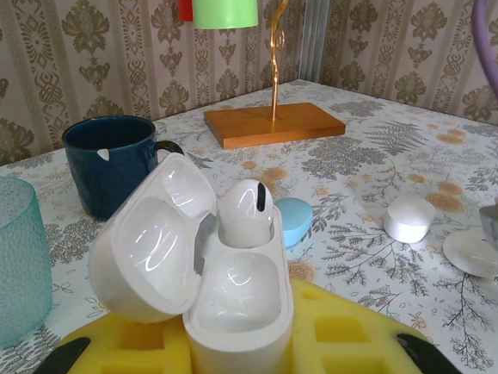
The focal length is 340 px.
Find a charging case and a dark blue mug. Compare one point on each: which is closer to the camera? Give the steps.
Charging case: at (162, 265), depth ≈ 6.2 cm
Dark blue mug: at (110, 149), depth ≈ 29.9 cm
Comparison: 6.2 < 29.9
Closer to the camera: charging case
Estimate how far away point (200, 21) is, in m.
0.40
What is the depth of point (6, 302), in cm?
20.5
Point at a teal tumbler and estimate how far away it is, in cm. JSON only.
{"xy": [5, 283], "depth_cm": 19.8}
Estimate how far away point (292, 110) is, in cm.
60.7
